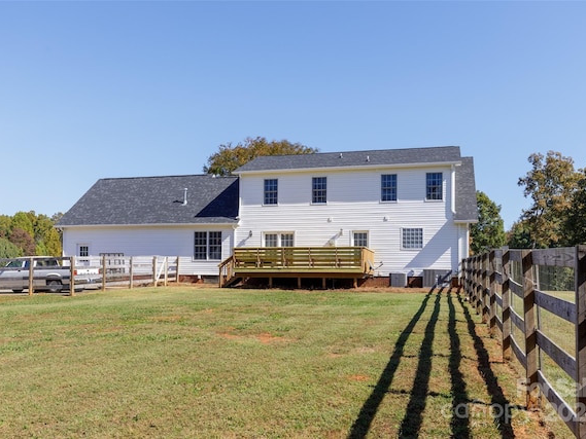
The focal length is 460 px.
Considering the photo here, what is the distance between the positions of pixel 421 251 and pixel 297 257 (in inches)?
253

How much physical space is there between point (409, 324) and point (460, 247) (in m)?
14.7

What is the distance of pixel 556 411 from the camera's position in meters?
3.72

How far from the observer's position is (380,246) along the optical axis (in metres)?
23.8

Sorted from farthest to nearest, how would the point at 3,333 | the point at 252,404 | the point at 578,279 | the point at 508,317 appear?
the point at 3,333 → the point at 508,317 → the point at 252,404 → the point at 578,279

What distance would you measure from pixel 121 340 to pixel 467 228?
753 inches

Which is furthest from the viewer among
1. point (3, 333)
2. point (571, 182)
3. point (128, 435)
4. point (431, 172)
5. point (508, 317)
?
point (571, 182)

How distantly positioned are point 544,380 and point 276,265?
18.5 m

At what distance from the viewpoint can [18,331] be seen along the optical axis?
29.5 ft

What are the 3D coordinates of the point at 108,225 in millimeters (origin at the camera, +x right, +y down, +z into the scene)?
(-10786, 361, 26949)

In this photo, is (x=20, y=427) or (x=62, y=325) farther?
(x=62, y=325)

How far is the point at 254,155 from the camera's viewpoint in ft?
152

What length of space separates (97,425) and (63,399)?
0.97m

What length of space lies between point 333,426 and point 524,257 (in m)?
2.58

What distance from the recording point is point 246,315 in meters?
11.0

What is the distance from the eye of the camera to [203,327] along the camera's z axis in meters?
9.17

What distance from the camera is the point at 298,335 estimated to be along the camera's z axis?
813 centimetres

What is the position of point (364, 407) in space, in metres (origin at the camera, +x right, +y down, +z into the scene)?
(0.67, 1.78, 4.34)

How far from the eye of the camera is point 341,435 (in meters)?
3.72

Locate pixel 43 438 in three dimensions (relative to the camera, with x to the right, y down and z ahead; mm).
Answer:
(-2038, 1794, 3768)

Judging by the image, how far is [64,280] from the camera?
18.6 metres

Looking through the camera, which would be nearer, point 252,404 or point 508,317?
point 252,404

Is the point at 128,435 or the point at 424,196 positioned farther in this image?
the point at 424,196
